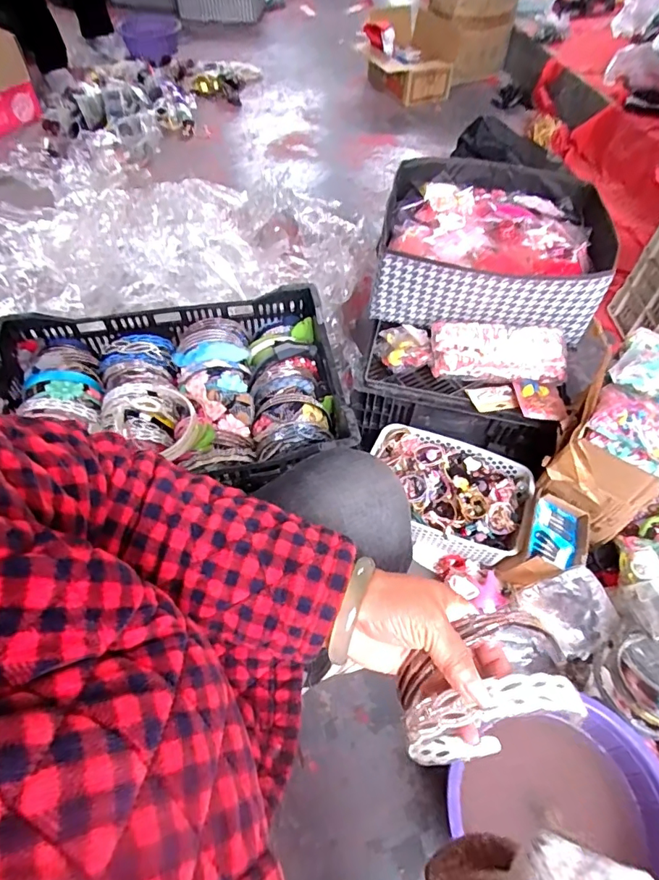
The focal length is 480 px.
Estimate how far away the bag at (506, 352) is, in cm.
85.9
